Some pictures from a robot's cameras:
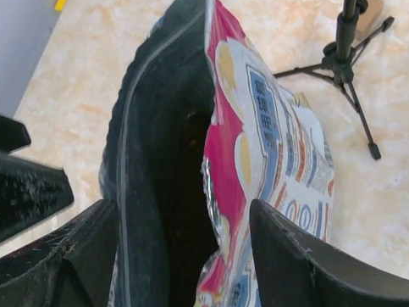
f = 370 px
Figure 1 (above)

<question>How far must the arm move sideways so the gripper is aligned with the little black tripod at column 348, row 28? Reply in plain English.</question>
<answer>Probably 15.9 centimeters to the right.</answer>
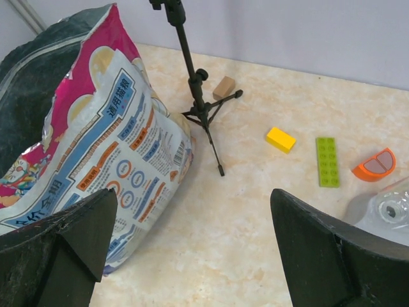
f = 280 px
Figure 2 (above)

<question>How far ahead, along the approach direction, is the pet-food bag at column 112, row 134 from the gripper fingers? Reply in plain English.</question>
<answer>14.4 centimeters.</answer>
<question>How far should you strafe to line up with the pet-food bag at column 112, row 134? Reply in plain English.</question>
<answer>9.5 centimeters to the left.</answer>
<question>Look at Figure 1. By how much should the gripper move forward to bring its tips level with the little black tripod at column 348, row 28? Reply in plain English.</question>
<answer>Roughly 24.4 centimeters ahead of the tips.</answer>
